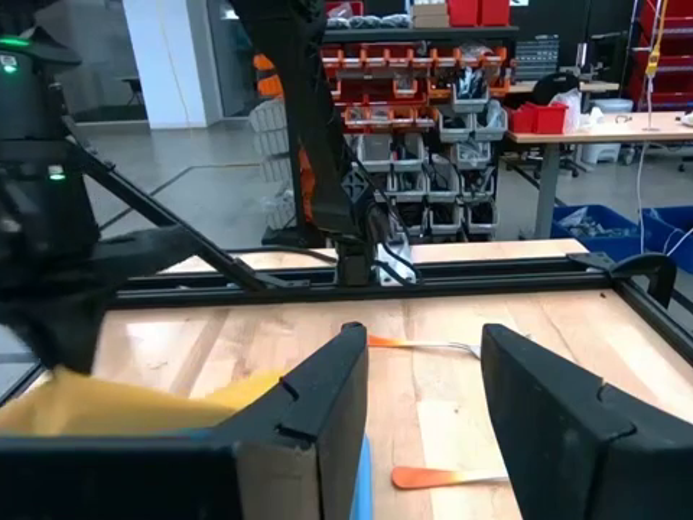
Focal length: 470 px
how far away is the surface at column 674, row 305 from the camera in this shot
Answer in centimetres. 204.3 centimetres
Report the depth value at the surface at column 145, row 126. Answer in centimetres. 621.5 centimetres
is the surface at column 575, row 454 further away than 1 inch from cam yes
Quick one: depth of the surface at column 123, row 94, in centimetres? 585.6 centimetres
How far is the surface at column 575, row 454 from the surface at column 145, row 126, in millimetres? 6924 millimetres
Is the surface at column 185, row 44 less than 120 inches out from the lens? no
